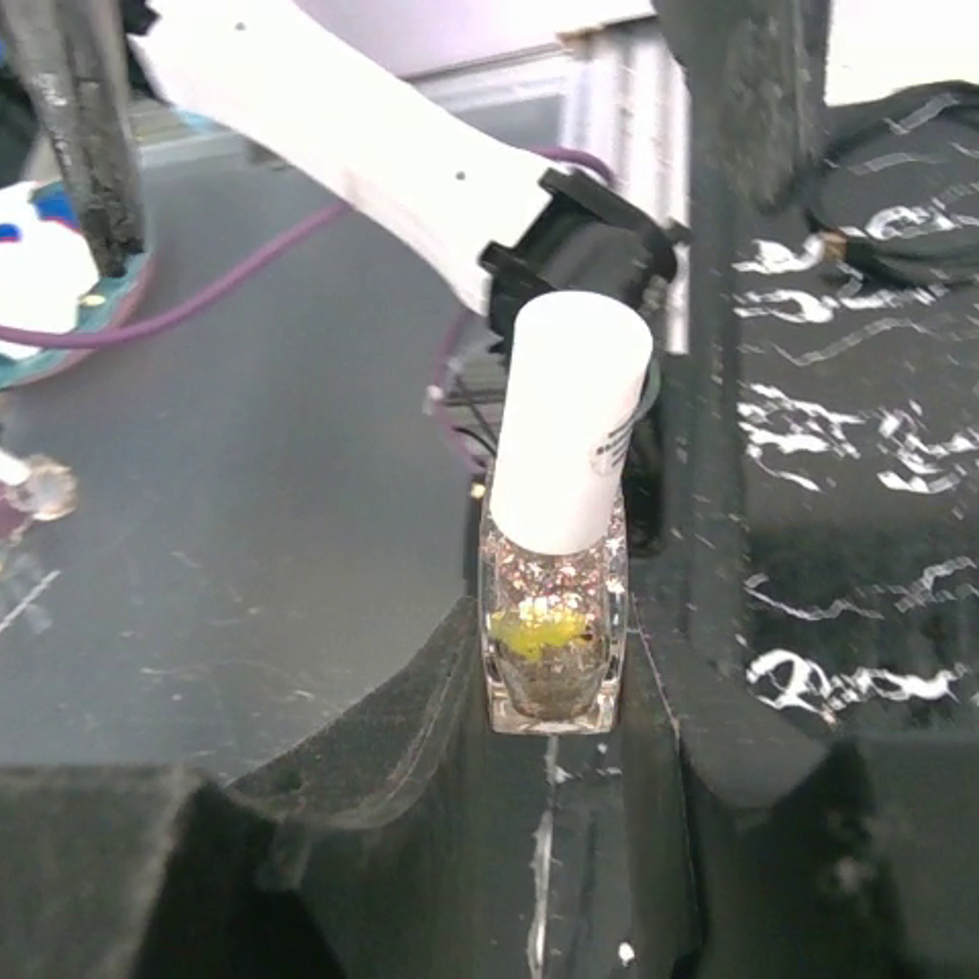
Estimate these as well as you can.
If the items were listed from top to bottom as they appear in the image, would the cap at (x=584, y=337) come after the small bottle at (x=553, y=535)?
no
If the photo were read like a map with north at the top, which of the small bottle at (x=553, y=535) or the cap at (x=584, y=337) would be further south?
the small bottle
